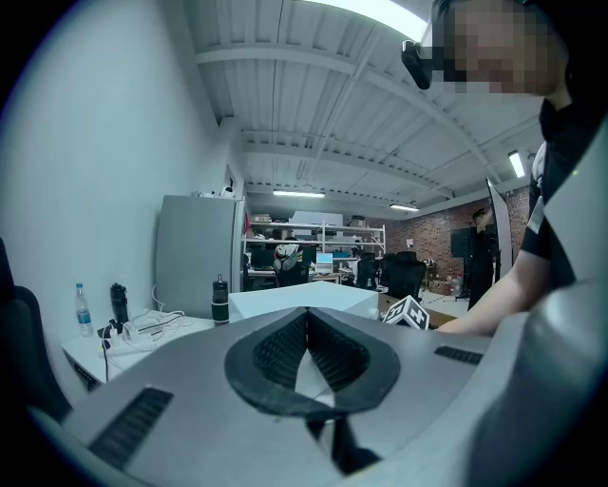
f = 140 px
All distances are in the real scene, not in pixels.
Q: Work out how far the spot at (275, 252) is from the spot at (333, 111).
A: Best guess: 1.948 m.
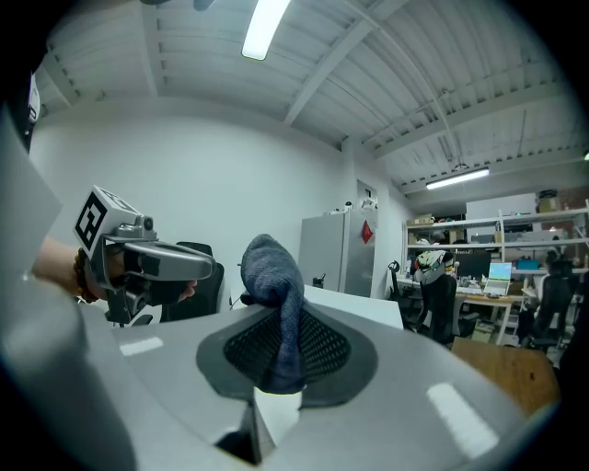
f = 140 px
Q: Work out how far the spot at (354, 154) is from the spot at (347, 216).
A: Best guess: 1.320 m.
